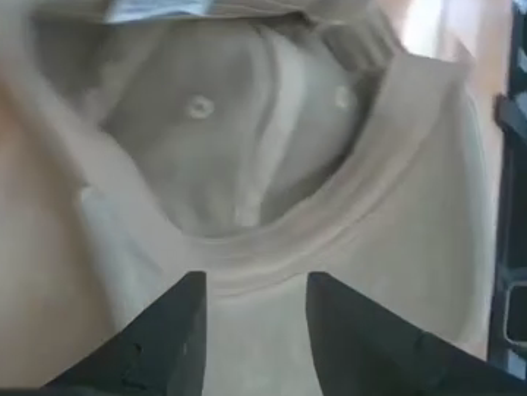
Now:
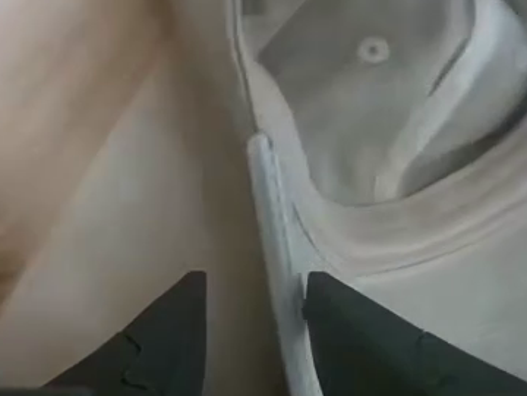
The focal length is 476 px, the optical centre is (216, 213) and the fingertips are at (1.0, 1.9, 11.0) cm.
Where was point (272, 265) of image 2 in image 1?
[109, 305]
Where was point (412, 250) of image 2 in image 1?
[274, 269]
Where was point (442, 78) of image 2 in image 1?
[265, 124]
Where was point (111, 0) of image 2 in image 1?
out of view
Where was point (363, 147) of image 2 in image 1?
[211, 187]
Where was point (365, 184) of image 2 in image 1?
[223, 217]
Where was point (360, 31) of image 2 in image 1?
[185, 92]
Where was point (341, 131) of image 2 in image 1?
[189, 176]
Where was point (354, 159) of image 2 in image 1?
[207, 197]
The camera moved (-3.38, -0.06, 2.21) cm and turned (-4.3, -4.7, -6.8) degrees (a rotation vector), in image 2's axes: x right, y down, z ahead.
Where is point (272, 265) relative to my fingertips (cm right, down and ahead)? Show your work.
Same point in image 1: (109, 305)
Lens distortion: small
Corrected for the turn = (109, 305) rotated by (4.3, 4.7, 6.8) degrees = (142, 257)
Shift in x = 142 - 272 = -130 px
Pixels from centre = 142 - 216 = -74 px
Depth = (focal length · move right - pixels from centre · move ahead) / shift = (476 · (-3.38) - (-74) · 2.21) / (-130) = (-1608.88 - (-163.54)) / (-130) = -1445.34 / (-130) = 11.1 cm
Right of the camera = (x - centre x) · depth / focal length = (272 - 216) · 11.1 / 476 = 1.3 cm
Down from the camera = (y - centre y) · depth / focal length = (265 - 213) · 11.1 / 476 = 1.2 cm
From the fingertips = (right, down, depth) - fingertips = (1.3, 1.2, 11.1) - (1.0, 1.9, 11.0) = (0.3, -0.7, 0.1) cm
Between the fingers? yes
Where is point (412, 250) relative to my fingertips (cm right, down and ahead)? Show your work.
Same point in image 1: (274, 269)
Lens distortion: small
Corrected for the turn = (274, 269) rotated by (4.3, 4.7, 6.8) degrees = (309, 242)
Shift in x = 309 - 412 = -103 px
Pixels from centre = 309 - 216 = 93 px
Depth = (focal length · move right - pixels from centre · move ahead) / shift = (476 · (-3.38) - 93 · 2.21) / (-103) = (-1608.88 - 205.53) / (-103) = -1814.41 / (-103) = 17.6 cm
Right of the camera = (x - centre x) · depth / focal length = (412 - 216) · 17.6 / 476 = 7.2 cm
Down from the camera = (y - centre y) · depth / focal length = (250 - 213) · 17.6 / 476 = 1.4 cm
From the fingertips = (right, down, depth) - fingertips = (7.2, 1.4, 17.6) - (1.0, 1.9, 11.0) = (6.2, -0.5, 6.6) cm
Between the fingers? no
